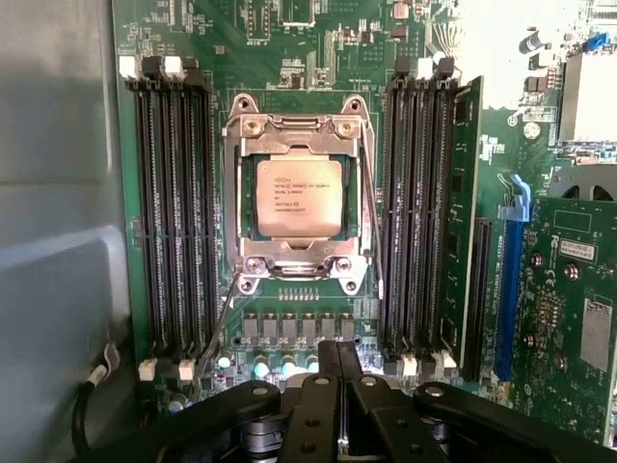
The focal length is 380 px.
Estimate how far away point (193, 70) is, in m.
0.17
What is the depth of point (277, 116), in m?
0.19
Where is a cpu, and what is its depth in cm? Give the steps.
Pixel: (300, 197)
Opposite edges: (255, 197), (342, 197)
Apparent size = 342 - 255 = 87 px
Physical size ≈ 4.4 cm
Depth = focal length * physical size / apparent size = 380 * 4.4 / 87 = 19.2 cm
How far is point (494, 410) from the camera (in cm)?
9.0
